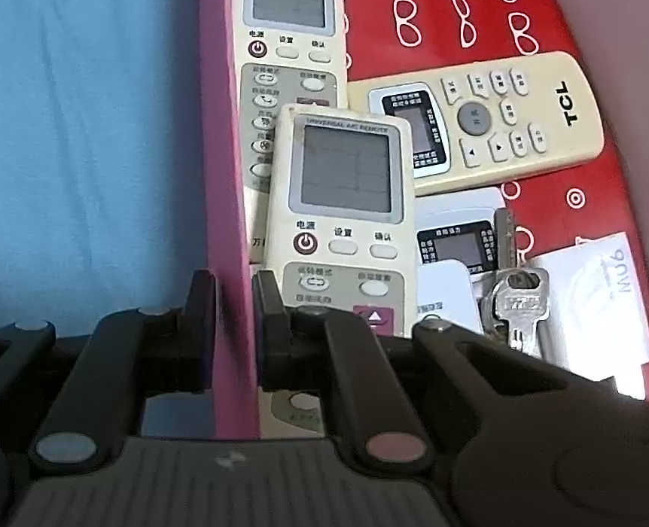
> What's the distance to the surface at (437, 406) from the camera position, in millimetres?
87 millimetres.
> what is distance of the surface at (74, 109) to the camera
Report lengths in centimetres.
22.0 centimetres.
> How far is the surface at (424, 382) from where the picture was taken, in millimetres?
92 millimetres.
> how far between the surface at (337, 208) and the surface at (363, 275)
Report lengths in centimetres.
2.5 centimetres.
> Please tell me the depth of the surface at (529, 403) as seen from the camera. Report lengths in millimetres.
75 millimetres.
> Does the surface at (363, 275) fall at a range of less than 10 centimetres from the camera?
Nope.
